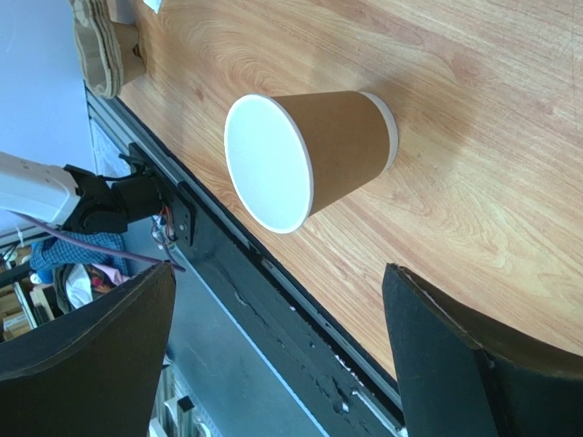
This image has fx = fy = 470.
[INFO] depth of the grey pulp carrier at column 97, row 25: 21.8 in
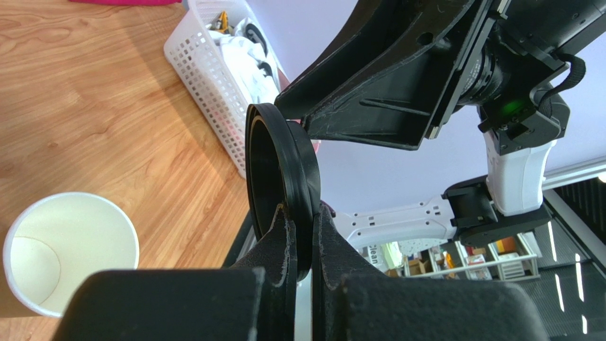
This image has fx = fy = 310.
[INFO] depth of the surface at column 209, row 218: 19.1 in
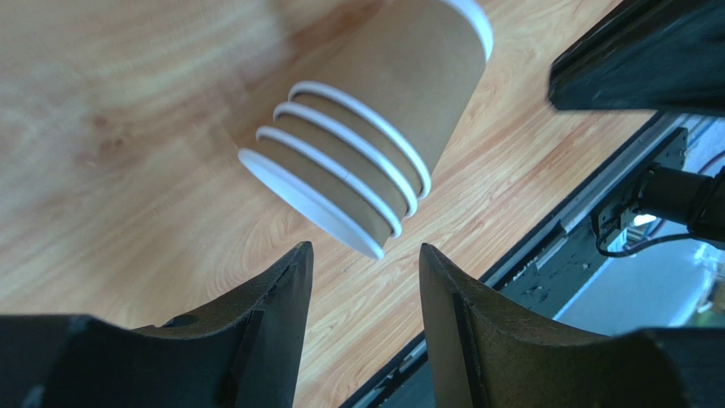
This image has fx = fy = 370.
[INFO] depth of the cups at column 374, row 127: 6.1 in
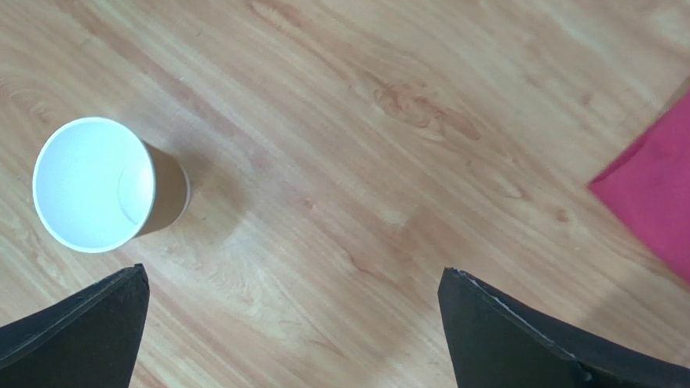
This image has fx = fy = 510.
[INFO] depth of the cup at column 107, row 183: 14.9 in
